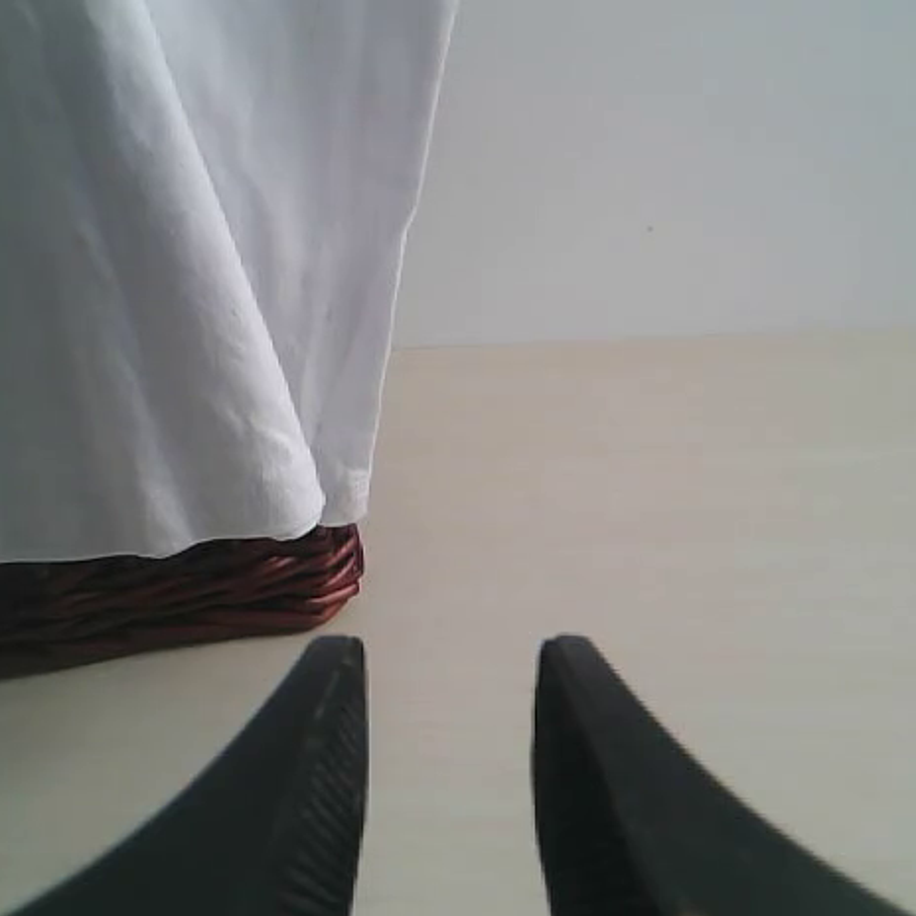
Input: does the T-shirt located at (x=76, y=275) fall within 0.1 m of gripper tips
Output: no
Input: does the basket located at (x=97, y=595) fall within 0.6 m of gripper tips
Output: yes
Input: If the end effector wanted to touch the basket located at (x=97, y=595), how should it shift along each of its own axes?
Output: left: 0.144 m, down: 0.135 m, forward: 0.262 m
